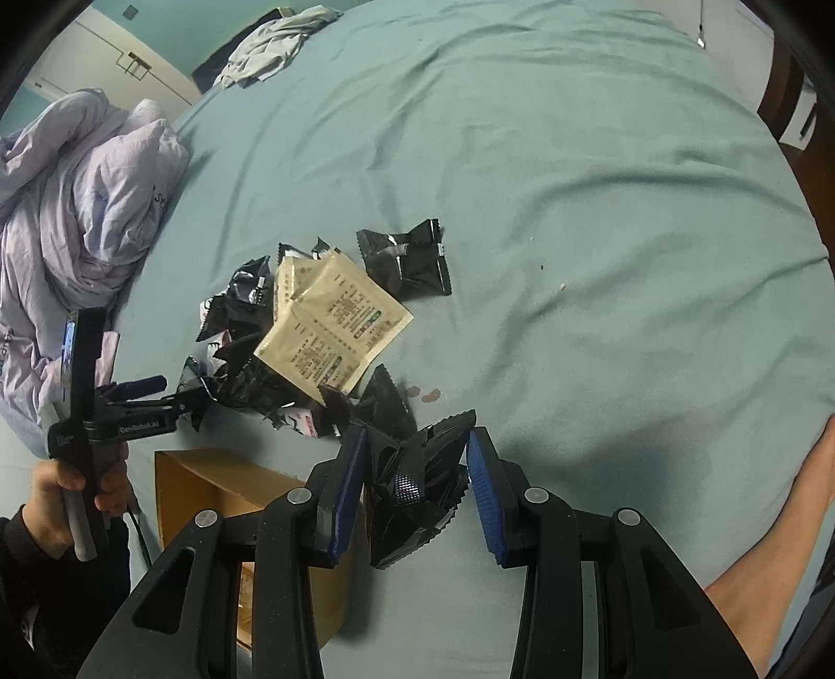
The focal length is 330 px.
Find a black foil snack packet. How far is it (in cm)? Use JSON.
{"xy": [404, 262], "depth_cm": 21.0}
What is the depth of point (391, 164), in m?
0.249
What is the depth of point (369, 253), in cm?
21.6
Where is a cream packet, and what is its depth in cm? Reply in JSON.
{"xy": [334, 324], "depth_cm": 21.7}
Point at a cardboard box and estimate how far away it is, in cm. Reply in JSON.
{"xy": [192, 482], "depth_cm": 23.5}
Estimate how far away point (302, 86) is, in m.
0.323
